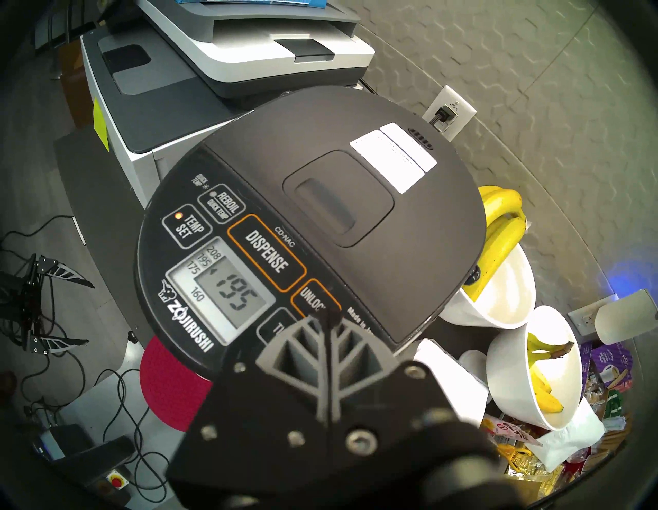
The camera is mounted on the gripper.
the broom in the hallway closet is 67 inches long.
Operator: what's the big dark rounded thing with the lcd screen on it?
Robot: a zojirushi hot water dispenser
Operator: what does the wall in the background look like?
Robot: gray with a textured geometric pattern
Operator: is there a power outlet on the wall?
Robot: yes, there is
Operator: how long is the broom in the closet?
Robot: 67 inches
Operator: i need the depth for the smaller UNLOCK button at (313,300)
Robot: 4.8 inches
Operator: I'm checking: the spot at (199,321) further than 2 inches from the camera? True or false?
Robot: true
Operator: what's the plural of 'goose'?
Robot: geese
